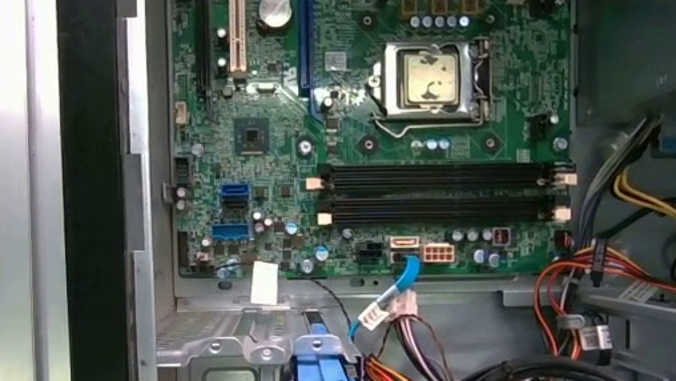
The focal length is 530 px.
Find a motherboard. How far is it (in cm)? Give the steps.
Pixel: (370, 97)
Opposite edges: (173, 110), (569, 107)
Size in the image = √((569 − 173)² + (110 − 107)²) = 396 px
Actual size ≈ 24.3 cm
Depth = focal length × actual size / size in the image = 530 × 24.3 / 396 = 32.5 cm
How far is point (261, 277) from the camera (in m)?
0.275
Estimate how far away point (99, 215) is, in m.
0.169
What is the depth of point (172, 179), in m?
0.318
